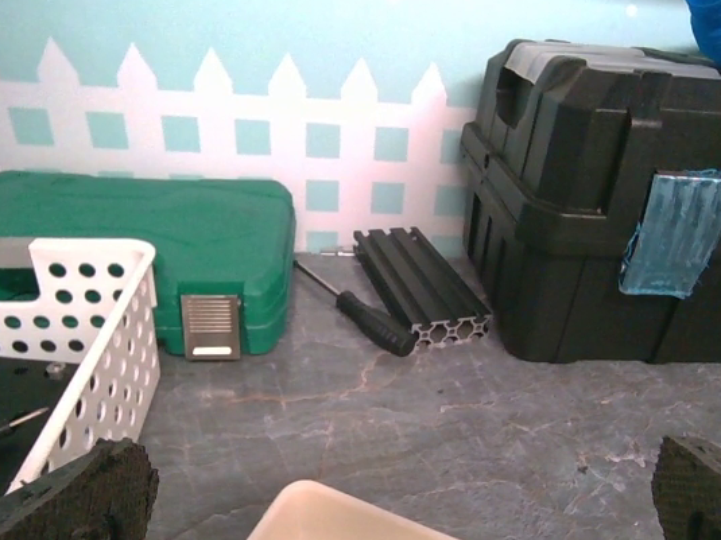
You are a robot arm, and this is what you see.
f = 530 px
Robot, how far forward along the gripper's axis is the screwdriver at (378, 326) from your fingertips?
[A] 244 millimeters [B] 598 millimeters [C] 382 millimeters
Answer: [A]
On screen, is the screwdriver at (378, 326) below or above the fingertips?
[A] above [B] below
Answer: [A]
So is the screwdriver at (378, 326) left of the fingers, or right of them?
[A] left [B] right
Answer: [A]
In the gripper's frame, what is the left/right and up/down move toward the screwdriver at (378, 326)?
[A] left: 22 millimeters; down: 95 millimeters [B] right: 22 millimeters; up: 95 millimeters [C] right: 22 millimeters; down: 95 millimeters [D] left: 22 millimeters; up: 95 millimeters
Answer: [A]
